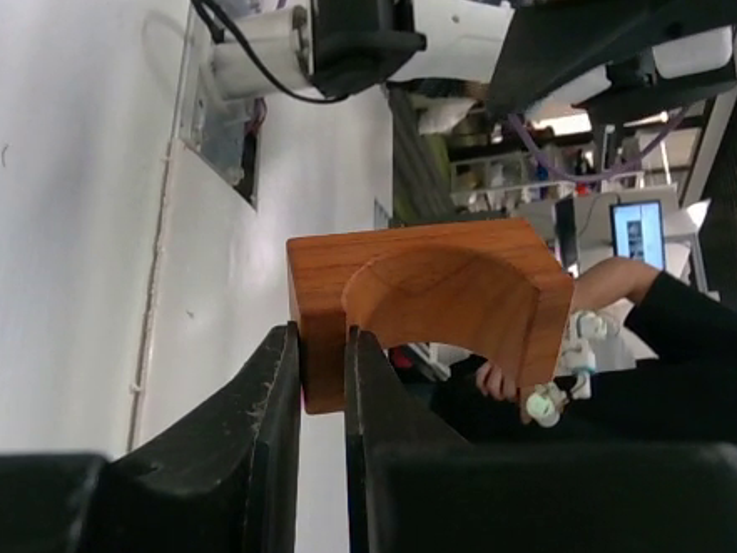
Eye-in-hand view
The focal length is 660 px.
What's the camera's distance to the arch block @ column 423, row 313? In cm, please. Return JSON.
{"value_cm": 16.3}
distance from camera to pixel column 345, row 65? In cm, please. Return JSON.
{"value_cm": 47.9}
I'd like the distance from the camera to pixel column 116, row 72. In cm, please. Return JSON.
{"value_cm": 41.2}
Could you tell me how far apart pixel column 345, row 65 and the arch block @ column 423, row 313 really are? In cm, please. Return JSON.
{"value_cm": 35.7}
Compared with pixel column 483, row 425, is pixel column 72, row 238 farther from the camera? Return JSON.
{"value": false}
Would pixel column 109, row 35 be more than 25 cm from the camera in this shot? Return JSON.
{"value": true}
